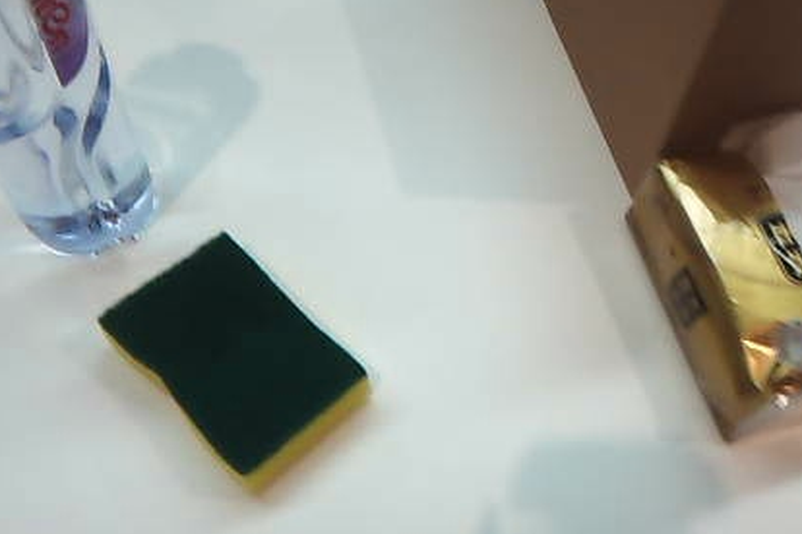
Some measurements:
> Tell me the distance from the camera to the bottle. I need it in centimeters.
In this image, the depth of the bottle is roughly 30.4 centimetres.
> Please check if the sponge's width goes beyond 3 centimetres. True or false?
true
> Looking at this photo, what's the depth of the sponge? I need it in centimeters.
The camera sees the sponge at a depth of 39.2 centimetres.
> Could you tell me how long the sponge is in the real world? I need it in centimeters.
Lengthwise, the sponge comes in at around 10.4 centimetres.
